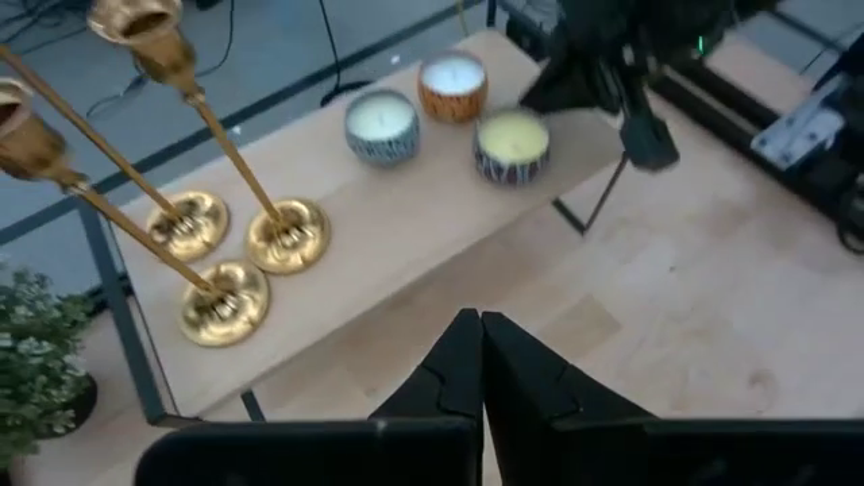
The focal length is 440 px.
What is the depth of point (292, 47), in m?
1.912
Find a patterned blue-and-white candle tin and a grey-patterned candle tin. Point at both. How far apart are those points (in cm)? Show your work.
Patterned blue-and-white candle tin: pixel (382, 120), depth ~ 36.0 cm
Grey-patterned candle tin: pixel (382, 153), depth ~ 35.0 cm
Offset in the image plane ~ 2.9 cm
Depth offset = 36.0 - 35.0 = 1.0 cm
Total distance = sqrt(offset in the image plane**2 + depth offset**2) = sqrt(2.9**2 + 1.0**2) = 3.1 cm
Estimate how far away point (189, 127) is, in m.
1.722
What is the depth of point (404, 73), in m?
0.423
